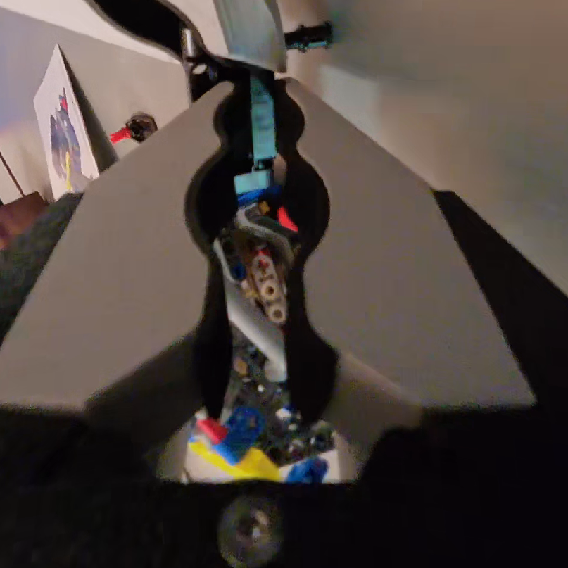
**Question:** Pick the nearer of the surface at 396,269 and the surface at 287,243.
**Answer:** surface at 396,269

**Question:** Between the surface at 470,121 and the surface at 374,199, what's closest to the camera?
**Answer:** surface at 374,199

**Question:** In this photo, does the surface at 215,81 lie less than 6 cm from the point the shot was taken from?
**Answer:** no

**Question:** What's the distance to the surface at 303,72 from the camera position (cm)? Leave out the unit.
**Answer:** 15.5

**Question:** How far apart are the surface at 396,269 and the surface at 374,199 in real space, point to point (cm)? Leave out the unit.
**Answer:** 1.6

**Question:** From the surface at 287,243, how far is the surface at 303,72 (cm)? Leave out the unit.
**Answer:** 5.9

